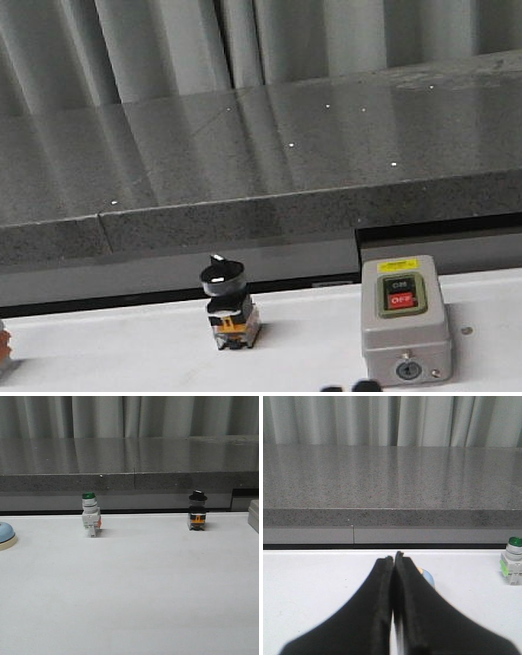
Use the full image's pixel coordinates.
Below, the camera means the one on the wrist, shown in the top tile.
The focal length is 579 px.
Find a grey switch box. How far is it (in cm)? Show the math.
Location: (405, 322)
Edge pixels: (360, 323), (449, 318)
Size in pixels = √((449 - 360)² + (323 - 318)²) = 89 px
Real size ≈ 5.8 cm
Depth = focal length · real size / size in pixels = 579 · 5.8 / 89 = 37.7 cm
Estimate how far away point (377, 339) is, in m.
0.376
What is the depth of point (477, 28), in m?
1.031
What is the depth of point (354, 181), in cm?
50.1
